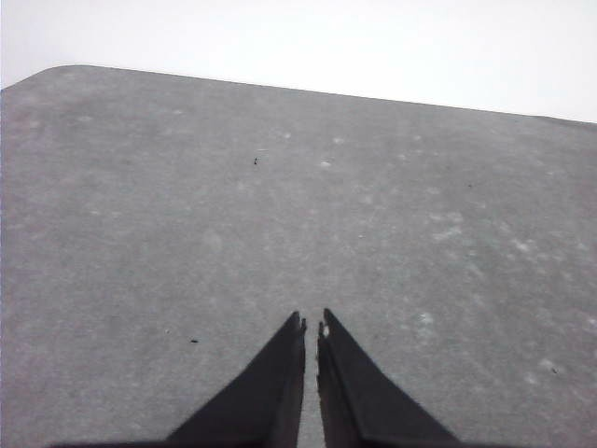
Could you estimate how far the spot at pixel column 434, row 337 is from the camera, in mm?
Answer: 277
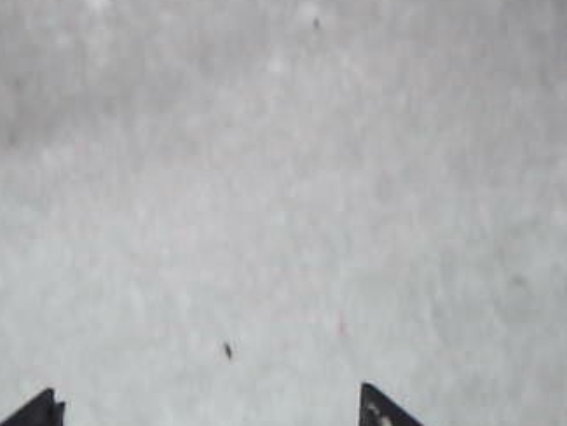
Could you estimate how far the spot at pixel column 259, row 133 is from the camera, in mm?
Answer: 297
